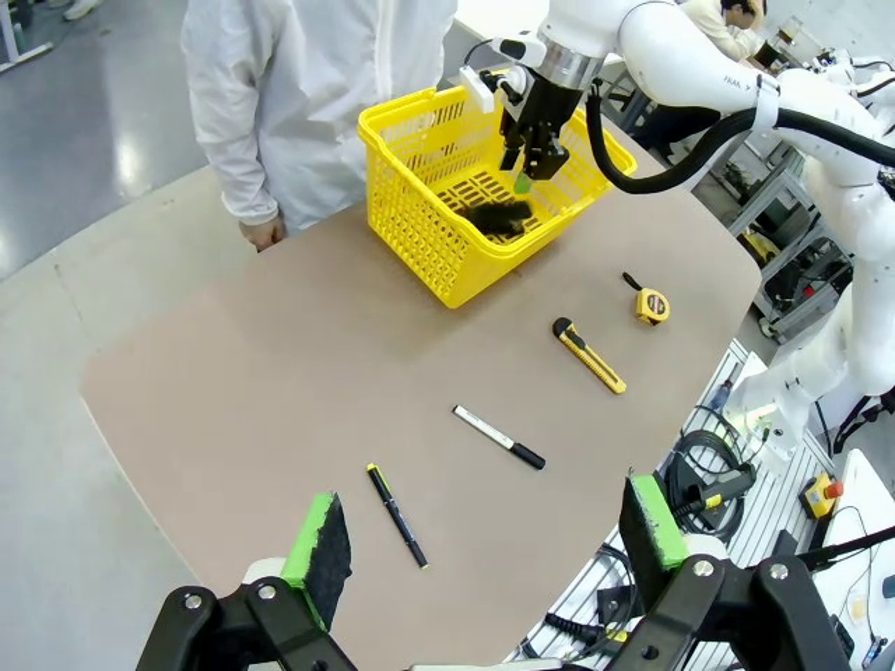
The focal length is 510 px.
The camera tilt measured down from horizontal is 57°.
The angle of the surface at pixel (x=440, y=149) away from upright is 7°.
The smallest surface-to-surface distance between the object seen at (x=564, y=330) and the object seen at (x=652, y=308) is 13 cm.
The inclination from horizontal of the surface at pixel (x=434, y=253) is 82°.
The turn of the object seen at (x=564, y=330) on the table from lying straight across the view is 44°.
